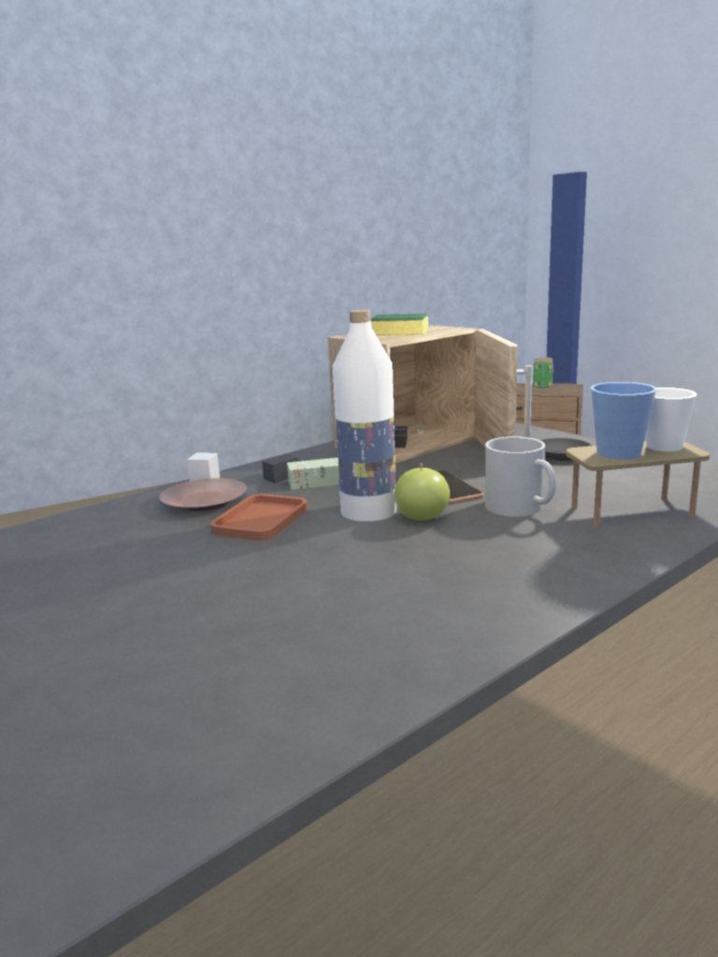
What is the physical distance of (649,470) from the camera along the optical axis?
127.6 cm

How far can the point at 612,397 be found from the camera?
3.287 feet

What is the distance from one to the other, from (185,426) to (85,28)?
6.128 ft

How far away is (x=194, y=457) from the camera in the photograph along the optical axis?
1305mm

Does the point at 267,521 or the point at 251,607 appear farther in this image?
the point at 267,521

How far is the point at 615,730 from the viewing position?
185.7 cm

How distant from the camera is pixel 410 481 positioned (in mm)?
1071

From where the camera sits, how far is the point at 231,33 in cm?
349.5

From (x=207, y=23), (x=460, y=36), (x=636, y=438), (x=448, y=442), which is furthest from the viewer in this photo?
(x=460, y=36)

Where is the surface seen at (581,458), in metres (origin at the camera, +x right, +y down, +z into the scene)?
(0.322, -0.029, 1.050)

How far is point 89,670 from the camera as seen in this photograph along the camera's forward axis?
29.73 inches

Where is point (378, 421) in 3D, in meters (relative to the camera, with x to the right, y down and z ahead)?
(0.028, -0.083, 1.067)

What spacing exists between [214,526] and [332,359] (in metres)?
0.50

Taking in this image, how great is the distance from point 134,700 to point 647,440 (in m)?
0.80

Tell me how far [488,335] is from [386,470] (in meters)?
0.42

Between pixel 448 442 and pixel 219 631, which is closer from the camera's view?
pixel 219 631

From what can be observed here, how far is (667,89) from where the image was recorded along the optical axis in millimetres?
3510
